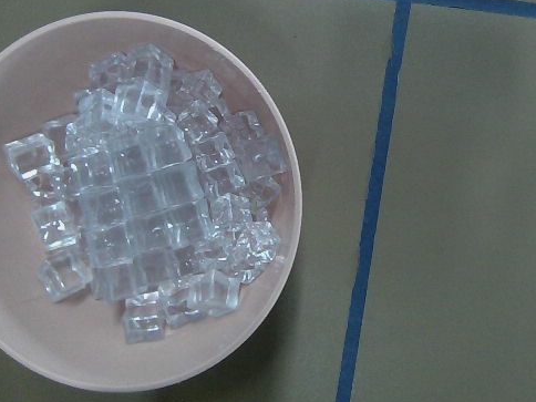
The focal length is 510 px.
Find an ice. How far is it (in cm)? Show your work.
Position in the image: (143, 318)
Opposite edges: (139, 295), (147, 341)
Span in the image = √((147 - 139)² + (341 - 295)²) = 47 px
Actual span ≈ 2.8 cm
Depth = focal length · actual span / span in the image = 510 · 2.8 / 47 = 30.4 cm
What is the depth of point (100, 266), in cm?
31.1
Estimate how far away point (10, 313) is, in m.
0.297
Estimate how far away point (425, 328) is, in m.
0.356
